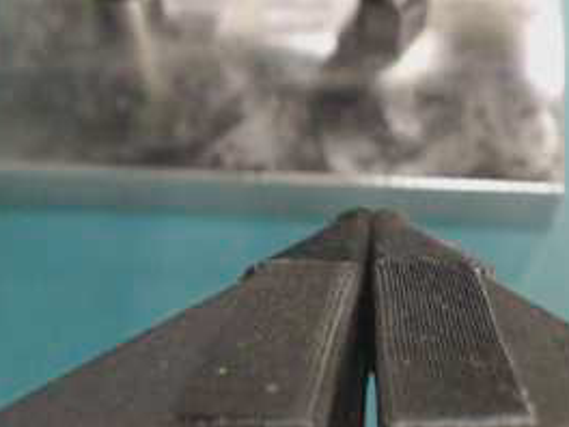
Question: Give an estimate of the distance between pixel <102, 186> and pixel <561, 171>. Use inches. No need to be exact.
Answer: 5 inches.

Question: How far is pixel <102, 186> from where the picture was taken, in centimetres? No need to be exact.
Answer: 36 centimetres.

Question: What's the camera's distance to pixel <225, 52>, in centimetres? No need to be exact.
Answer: 36 centimetres.

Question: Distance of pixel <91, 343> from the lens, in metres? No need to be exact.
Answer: 0.35 metres.

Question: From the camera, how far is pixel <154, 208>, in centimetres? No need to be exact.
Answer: 37 centimetres.

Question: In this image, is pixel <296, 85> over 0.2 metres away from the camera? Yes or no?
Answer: Yes.

